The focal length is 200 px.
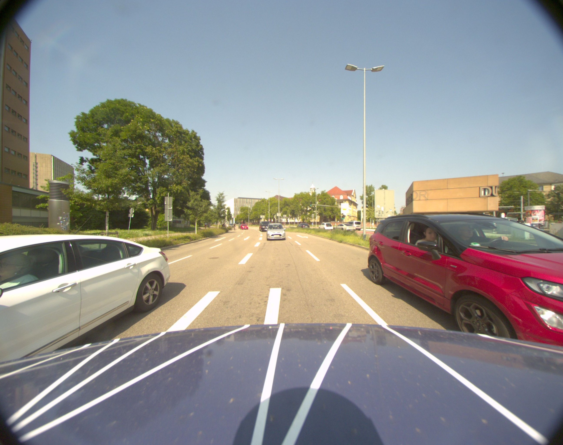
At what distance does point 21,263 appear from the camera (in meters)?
2.10

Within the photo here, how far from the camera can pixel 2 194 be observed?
55.6 ft

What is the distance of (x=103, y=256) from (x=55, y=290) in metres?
1.17

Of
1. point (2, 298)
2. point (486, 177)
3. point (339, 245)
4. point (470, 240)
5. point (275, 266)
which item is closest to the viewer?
point (2, 298)

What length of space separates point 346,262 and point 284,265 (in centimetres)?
247

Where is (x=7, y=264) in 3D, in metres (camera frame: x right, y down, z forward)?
(-2.78, 0.40, 1.99)

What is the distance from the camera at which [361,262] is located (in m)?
7.85

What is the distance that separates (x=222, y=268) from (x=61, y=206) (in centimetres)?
1373

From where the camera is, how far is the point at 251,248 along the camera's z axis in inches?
532

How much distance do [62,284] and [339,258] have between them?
8.34 m

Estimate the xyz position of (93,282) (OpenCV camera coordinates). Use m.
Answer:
(-2.51, 0.77, 2.63)

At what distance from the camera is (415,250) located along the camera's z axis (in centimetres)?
376

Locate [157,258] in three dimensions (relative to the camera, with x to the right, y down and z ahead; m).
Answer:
(-2.63, 0.71, 4.14)

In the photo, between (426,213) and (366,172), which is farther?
(426,213)

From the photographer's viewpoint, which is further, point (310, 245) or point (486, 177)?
point (486, 177)

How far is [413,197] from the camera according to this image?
101ft

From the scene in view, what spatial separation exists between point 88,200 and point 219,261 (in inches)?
253

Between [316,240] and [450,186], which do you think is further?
[450,186]

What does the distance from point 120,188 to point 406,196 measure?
45.6 meters

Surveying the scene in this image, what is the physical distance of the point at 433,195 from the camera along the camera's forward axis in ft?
93.7

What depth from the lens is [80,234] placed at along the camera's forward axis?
13880 mm

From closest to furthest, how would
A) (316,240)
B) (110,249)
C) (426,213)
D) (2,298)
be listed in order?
(2,298)
(110,249)
(316,240)
(426,213)

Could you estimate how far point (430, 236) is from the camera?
4.94m
